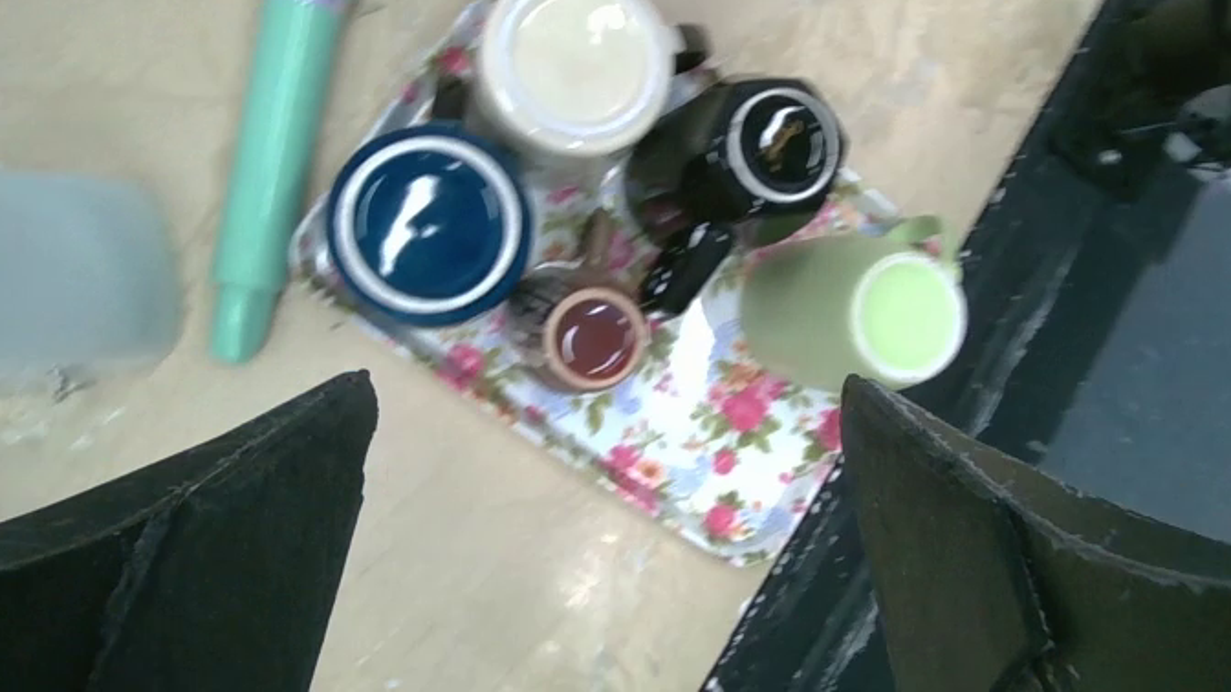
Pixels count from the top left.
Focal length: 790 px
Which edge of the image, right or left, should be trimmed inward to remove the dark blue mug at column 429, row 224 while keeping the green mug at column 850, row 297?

Left.

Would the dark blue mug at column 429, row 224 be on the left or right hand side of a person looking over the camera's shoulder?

Left.

